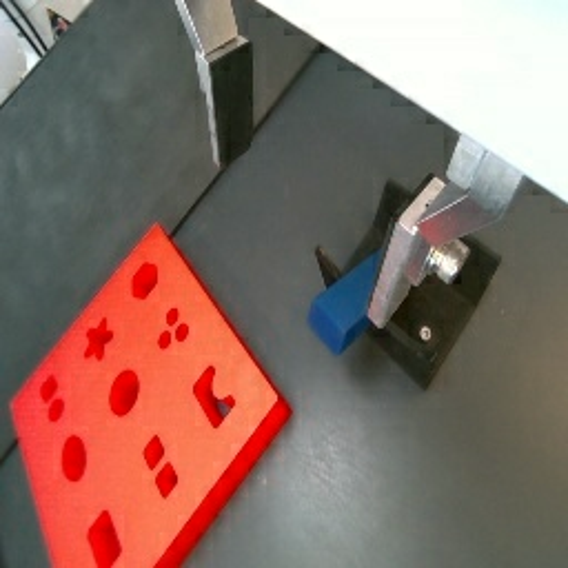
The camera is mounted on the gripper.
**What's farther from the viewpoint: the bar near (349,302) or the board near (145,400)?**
the board

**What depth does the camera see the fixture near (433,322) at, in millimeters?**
roughly 328 mm

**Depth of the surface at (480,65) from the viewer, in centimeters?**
roughly 6.2 cm

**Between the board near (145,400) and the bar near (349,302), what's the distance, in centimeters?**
roughly 21.6 cm

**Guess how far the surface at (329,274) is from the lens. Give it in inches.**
roughly 12.8 in

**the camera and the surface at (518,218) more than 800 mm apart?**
no

